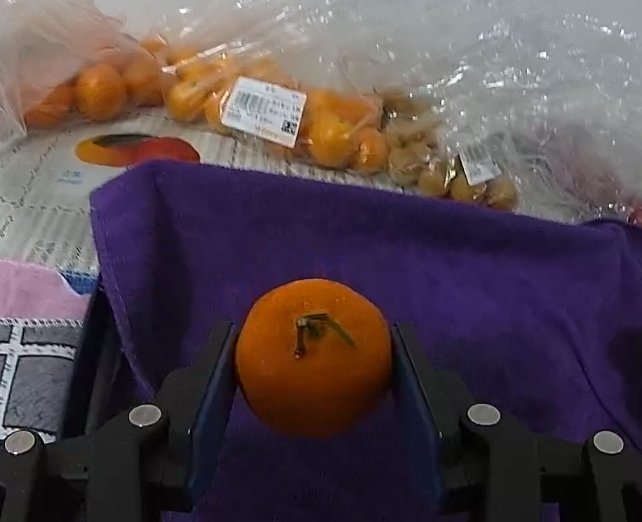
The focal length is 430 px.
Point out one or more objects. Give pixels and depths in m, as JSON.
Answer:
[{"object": "purple towel", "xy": [461, 284], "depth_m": 0.239}, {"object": "green stem", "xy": [300, 329], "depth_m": 0.100}]

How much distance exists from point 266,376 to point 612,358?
23.1 cm

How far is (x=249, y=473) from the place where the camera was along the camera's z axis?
0.464 feet

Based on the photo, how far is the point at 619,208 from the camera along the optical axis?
12.05 inches

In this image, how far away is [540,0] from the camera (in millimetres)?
303

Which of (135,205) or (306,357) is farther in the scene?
(135,205)

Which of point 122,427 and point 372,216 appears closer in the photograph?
point 122,427

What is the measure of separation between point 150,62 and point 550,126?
0.994 feet

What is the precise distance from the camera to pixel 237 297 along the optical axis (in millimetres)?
196

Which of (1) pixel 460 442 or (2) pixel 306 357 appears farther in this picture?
(2) pixel 306 357

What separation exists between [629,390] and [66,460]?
0.276m

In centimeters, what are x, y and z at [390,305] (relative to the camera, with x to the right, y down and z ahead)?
(3.5, 2.3, 21.5)

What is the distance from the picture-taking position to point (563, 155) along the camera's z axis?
0.287 m

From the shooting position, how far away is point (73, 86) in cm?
24.9

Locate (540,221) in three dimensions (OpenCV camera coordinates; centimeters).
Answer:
(14.3, -2.3, 25.4)

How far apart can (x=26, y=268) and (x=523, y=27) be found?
357 mm

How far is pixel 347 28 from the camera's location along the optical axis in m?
0.272

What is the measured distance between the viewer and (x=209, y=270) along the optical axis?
198mm
